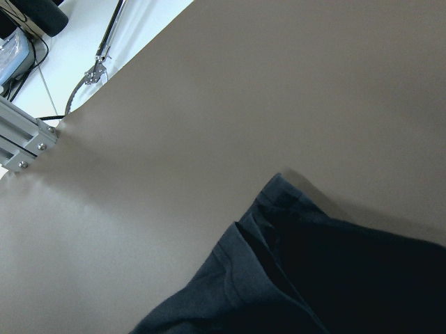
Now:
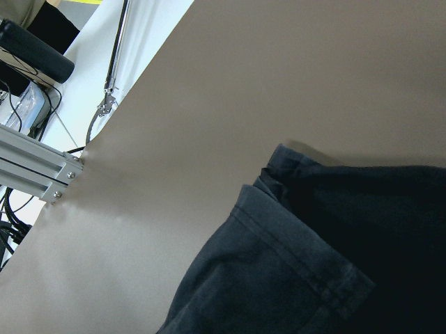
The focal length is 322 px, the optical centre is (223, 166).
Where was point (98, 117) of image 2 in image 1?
[84, 84]
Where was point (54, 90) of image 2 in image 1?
[41, 43]
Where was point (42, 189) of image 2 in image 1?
[7, 156]
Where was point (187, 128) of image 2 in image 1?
[179, 125]
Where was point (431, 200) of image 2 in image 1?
[434, 278]
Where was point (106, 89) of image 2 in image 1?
[98, 56]
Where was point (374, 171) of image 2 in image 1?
[378, 231]
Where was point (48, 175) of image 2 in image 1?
[16, 143]
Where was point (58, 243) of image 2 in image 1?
[15, 219]
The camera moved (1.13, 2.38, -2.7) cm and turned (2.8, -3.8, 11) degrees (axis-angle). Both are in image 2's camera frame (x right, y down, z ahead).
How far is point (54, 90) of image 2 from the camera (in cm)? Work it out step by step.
In image 1: (41, 43)
Lens distortion: small
Corrected for the turn = (41, 43) rotated by (-2.8, 3.8, -11) degrees = (53, 98)
Parallax in y = 98 - 90 = 8 px, too small to triangulate
Depth by eye ~ 88.9 cm
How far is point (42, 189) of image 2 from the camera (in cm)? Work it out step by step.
In image 1: (7, 156)
Lens distortion: small
Corrected for the turn = (7, 156) rotated by (-2.8, 3.8, -11) degrees = (39, 210)
Parallax in y = 210 - 189 = 21 px
Pixels from centre = 210 - 166 = 44 px
Depth = (focal length * move down - pixels from centre * move ahead) / parallax = (322 * 2.38 - 44 * (-2.7)) / 21 = (766.36 - (-118.8)) / 21 = 885.16 / 21 = 42.2 cm
